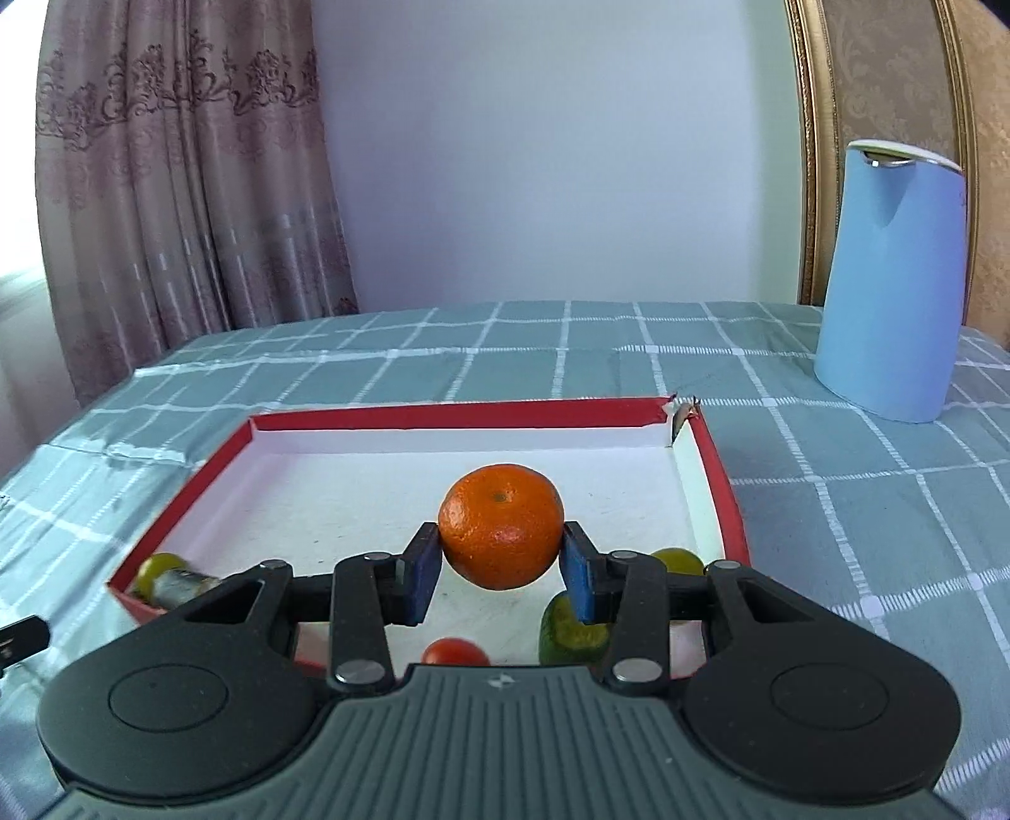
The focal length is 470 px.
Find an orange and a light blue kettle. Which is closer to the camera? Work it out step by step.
Orange: at (503, 513), depth ≈ 11.6 cm
Light blue kettle: at (896, 286), depth ≈ 26.0 cm
Comparison: 11.6 < 26.0
Closer to the camera: orange
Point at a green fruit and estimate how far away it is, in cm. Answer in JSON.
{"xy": [566, 639], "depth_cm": 15.7}
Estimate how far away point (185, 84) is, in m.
0.688
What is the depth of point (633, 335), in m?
0.476
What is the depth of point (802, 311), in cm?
52.2
